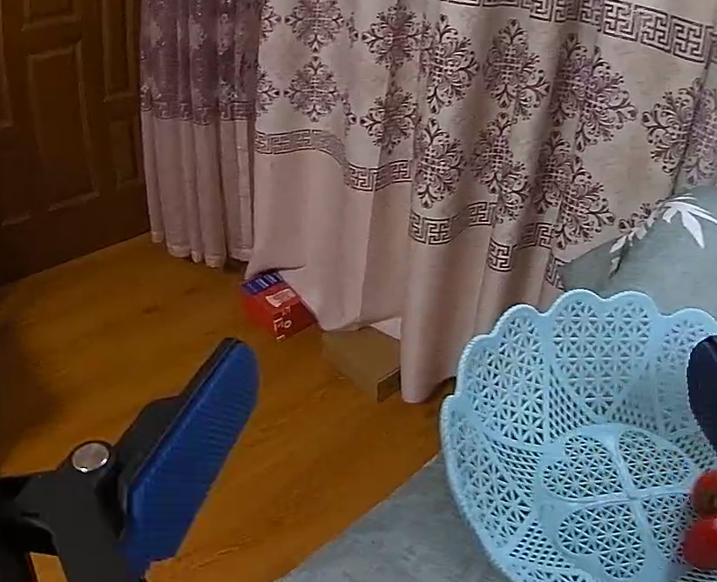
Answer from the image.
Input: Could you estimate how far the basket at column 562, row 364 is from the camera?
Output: 0.284 meters
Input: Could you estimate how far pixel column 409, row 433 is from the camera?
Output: 1.149 meters
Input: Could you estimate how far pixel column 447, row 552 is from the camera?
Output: 0.232 meters
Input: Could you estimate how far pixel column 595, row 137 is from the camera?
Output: 0.658 meters
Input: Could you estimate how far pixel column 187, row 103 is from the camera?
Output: 1.279 meters
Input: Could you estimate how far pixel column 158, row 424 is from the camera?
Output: 0.089 meters
